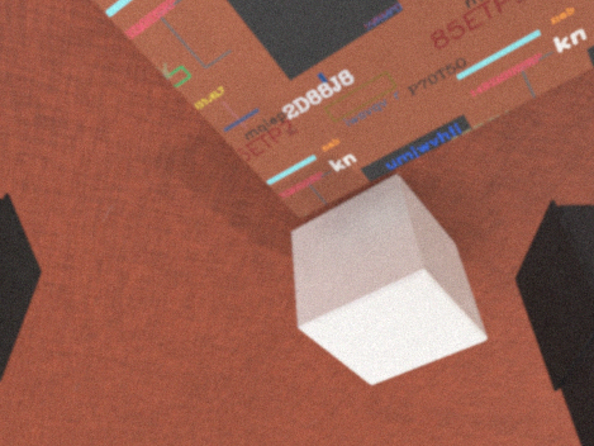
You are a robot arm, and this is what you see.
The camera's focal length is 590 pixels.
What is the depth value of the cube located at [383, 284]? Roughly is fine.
22 cm
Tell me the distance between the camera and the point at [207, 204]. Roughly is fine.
26 cm
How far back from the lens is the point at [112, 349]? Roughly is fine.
33 cm
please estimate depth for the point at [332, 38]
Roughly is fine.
19 cm
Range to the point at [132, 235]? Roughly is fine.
27 cm
